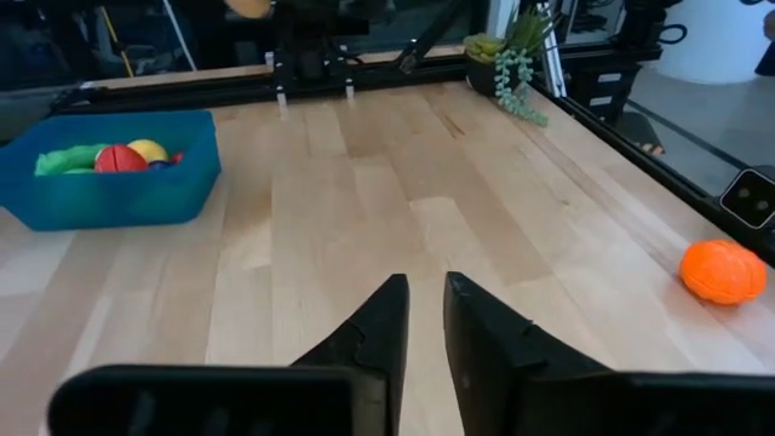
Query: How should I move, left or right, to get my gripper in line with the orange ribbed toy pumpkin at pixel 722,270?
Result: Right
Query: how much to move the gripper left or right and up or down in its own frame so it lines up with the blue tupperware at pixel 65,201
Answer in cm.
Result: 31.1 cm left / 4.9 cm down
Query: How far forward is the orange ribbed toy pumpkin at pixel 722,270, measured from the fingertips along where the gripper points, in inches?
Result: ~6.5 in
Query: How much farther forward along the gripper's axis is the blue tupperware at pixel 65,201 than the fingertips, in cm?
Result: ~24.5 cm
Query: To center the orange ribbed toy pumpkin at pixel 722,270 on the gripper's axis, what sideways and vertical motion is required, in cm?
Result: 23.7 cm right / 7.8 cm down
